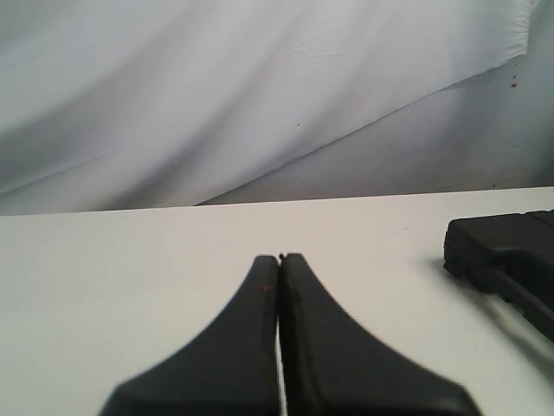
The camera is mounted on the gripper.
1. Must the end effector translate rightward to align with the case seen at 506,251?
Yes.
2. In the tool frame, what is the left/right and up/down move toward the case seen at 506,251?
The alignment correction needed for the case seen at 506,251 in the gripper's own frame is 24.7 cm to the right and 15.4 cm down.
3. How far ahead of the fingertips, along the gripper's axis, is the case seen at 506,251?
The forward distance from the fingertips along the approach axis to the case seen at 506,251 is 30.9 cm.
